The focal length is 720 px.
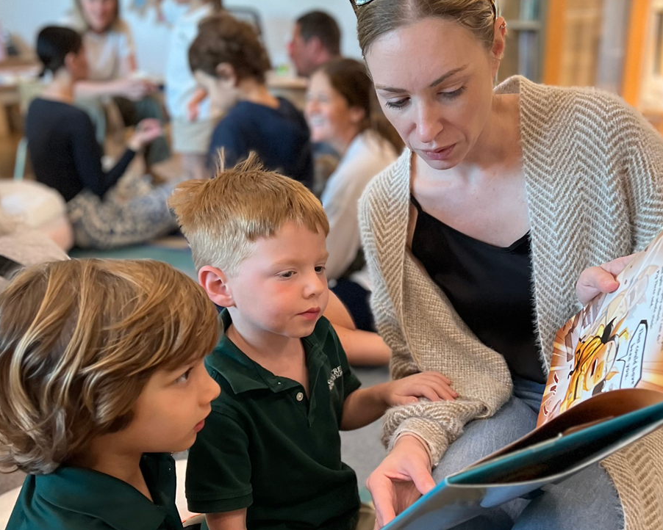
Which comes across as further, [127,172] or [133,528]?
[127,172]

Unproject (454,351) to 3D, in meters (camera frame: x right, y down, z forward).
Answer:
(0.20, 0.14, 1.19)

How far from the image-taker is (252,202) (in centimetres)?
96

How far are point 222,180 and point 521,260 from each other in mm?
478

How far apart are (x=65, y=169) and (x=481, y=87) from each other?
2819 mm

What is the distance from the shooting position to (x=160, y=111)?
4.84m

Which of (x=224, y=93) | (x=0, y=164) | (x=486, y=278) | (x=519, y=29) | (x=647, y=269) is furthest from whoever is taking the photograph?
(x=0, y=164)

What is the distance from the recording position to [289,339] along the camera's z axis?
1052 millimetres

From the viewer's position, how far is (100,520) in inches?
31.1

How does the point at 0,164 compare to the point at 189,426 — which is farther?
the point at 0,164

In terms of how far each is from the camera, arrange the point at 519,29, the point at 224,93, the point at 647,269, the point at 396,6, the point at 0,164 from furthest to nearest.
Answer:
the point at 0,164 → the point at 519,29 → the point at 224,93 → the point at 396,6 → the point at 647,269

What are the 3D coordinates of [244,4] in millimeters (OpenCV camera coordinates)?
(-656, -1968, 5442)

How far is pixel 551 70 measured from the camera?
154 inches

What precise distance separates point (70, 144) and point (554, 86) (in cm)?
275

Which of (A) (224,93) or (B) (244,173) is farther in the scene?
(A) (224,93)

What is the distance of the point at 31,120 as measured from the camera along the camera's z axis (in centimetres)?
334

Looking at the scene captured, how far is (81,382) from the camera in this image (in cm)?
77

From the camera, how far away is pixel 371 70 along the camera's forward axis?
103 centimetres

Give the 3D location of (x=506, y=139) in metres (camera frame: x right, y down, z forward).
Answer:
(0.28, -0.20, 1.13)

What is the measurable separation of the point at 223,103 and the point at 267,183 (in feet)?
6.82

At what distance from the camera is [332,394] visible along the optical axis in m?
1.09

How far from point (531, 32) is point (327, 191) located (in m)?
2.24

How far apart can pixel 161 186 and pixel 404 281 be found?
3022 mm
